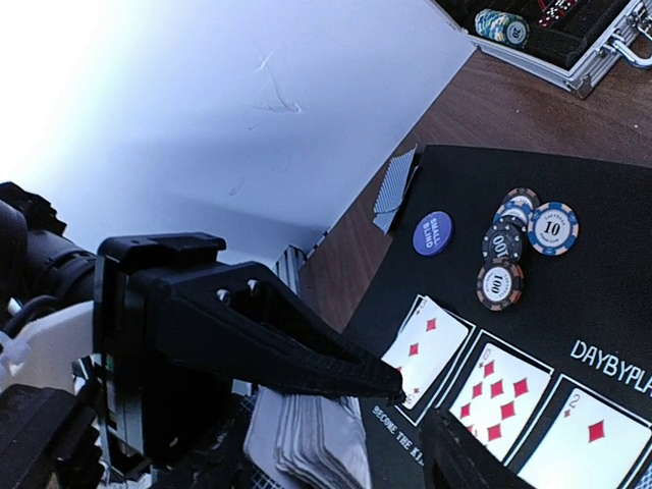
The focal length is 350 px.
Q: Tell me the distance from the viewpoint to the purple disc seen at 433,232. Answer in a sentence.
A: Looking through the camera, the purple disc seen at 433,232 is about 12.8 inches away.
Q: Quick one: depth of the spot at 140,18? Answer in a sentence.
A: The photo places the spot at 140,18 at a depth of 13.9 inches.
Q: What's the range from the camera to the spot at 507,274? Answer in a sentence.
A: The distance from the camera to the spot at 507,274 is 9.2 inches.
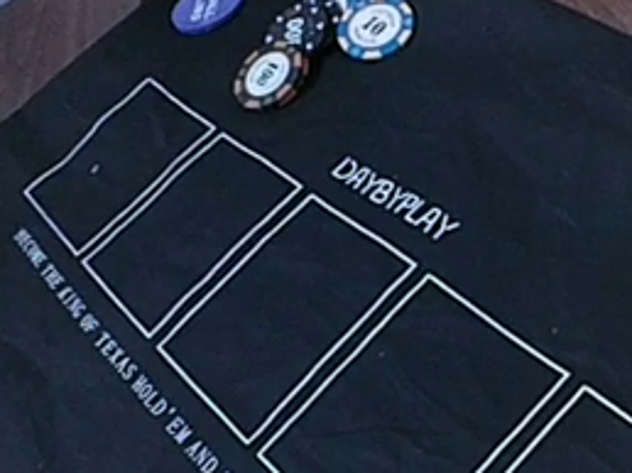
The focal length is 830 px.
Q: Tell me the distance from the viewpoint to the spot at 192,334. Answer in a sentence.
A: Looking through the camera, the spot at 192,334 is about 13.7 inches away.
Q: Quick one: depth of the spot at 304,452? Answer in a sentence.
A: The photo places the spot at 304,452 at a depth of 11.6 inches.
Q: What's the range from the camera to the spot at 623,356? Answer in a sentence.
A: The distance from the camera to the spot at 623,356 is 10.7 inches.
